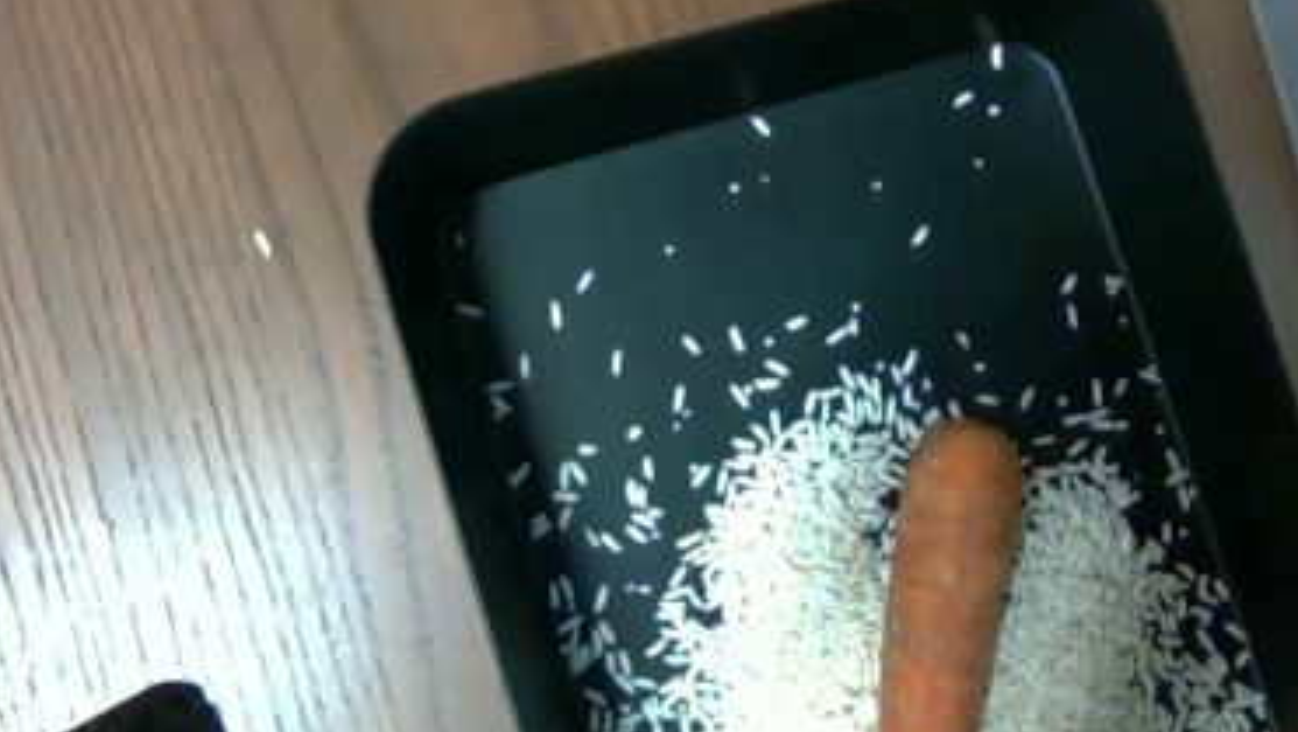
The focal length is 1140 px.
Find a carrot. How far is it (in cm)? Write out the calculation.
Position in the image: (963, 499)
Opposite edges: (882, 684), (982, 703)
Span in pixels = √((982 - 882)² + (703 - 684)²) = 102 px
Real span ≈ 2.3 cm
Depth = focal length × real span / span in pixels = 1140 × 2.3 / 102 = 25.7 cm
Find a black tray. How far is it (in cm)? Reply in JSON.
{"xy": [596, 162], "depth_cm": 28.1}
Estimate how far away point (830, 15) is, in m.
0.265
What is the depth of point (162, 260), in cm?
26.9
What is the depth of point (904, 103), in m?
0.293
